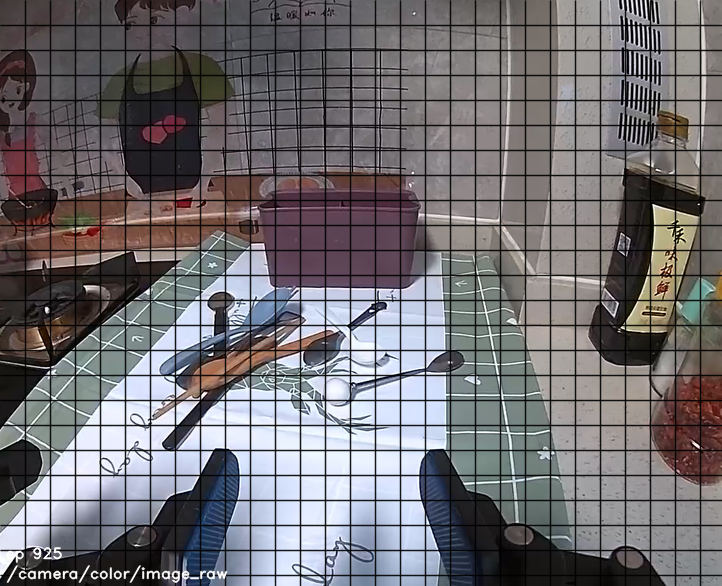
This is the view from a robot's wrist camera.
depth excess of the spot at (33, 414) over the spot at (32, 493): 0.061 m
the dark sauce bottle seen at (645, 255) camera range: 0.318 m
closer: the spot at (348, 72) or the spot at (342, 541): the spot at (342, 541)
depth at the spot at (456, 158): 0.566 m
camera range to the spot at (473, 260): 0.578 m
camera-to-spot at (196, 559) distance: 0.064 m
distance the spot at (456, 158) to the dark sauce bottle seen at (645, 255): 0.321 m
